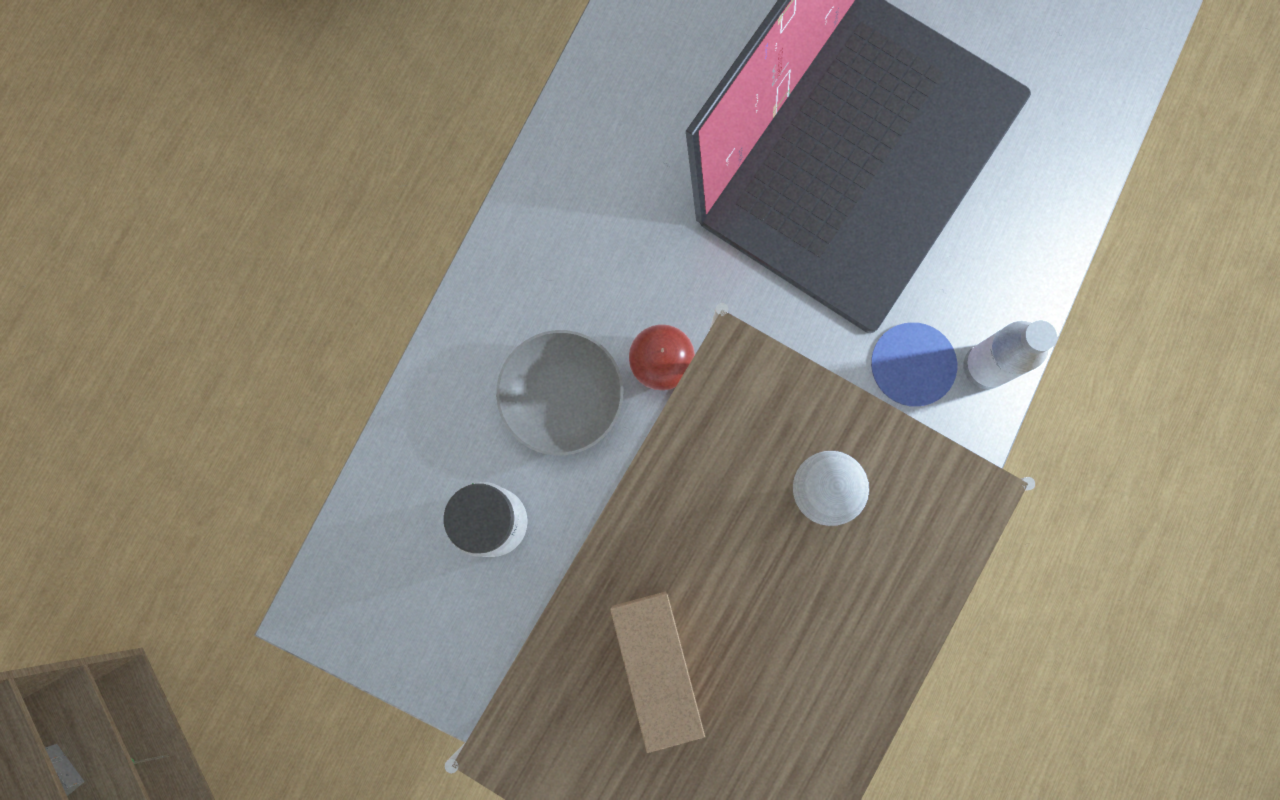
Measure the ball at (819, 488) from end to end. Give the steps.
True size ≈ 5.5 cm
Opposite edges: (793, 488), (868, 488)
Size in the image = 868 - 793 = 75 px
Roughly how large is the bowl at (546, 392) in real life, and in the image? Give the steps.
True size ≈ 13.5 cm
Opposite edges: (496, 392), (622, 392)
Size in the image = 622 - 496 = 126 px
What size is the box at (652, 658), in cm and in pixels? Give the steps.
True size ≈ 10.4 cm
Opposite edges: (637, 599), (676, 744)
Size in the image = √((676 - 637)² + (744 - 599)²) = 150 px
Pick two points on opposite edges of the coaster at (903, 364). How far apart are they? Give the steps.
True size ≈ 9.3 cm
Opposite edges: (871, 364), (956, 364)
Size in the image = 956 - 871 = 85 px
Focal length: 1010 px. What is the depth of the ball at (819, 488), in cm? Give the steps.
Distance from the camera = focal length × true size / size in the image = 1010 × 5.5 / 75 = 74.1 cm
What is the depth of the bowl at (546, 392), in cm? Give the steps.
Distance from the camera = focal length × true size / size in the image = 1010 × 13.5 / 126 = 108.2 cm
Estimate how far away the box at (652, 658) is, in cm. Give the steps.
Distance from the camera = focal length × true size / size in the image = 1010 × 10.4 / 150 = 70.0 cm
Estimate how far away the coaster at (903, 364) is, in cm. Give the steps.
Distance from the camera = focal length × true size / size in the image = 1010 × 9.3 / 85 = 110.5 cm
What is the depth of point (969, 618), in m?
1.877
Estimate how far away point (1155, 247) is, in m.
1.986
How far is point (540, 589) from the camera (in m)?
1.080
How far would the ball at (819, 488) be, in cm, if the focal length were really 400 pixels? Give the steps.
Distance from the camera = focal length × true size / size in the image = 400 × 5.5 / 75 = 29.3 cm
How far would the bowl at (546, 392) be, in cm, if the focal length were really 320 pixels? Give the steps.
Distance from the camera = focal length × true size / size in the image = 320 × 13.5 / 126 = 34.3 cm
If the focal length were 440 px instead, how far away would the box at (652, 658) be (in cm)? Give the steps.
Distance from the camera = focal length × true size / size in the image = 440 × 10.4 / 150 = 30.5 cm
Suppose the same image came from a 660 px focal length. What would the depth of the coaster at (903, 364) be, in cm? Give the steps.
Distance from the camera = focal length × true size / size in the image = 660 × 9.3 / 85 = 72.2 cm
